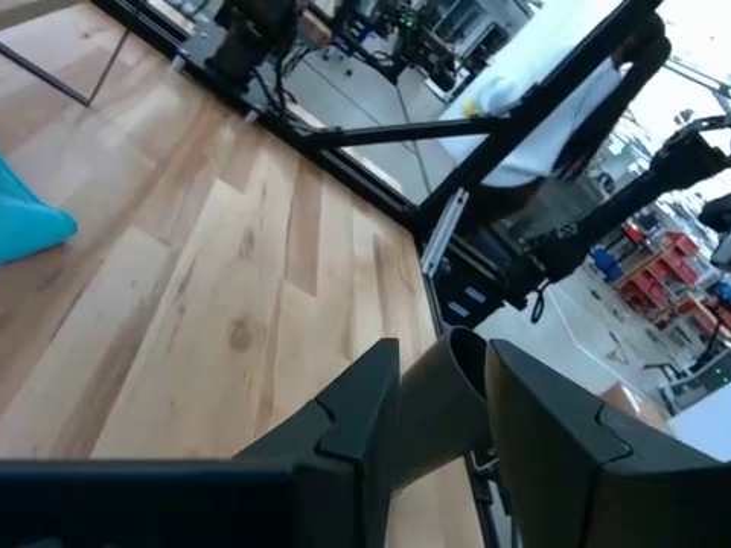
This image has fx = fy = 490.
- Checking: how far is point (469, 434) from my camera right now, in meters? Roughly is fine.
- about 0.31 meters
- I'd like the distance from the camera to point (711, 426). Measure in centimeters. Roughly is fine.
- about 308 centimeters
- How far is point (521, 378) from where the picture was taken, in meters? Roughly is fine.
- about 0.08 meters
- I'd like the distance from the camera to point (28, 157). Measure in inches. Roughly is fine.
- about 15 inches
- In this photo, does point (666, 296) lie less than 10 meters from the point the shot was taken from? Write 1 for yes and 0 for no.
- 1
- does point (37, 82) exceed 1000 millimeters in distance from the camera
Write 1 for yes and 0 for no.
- 0
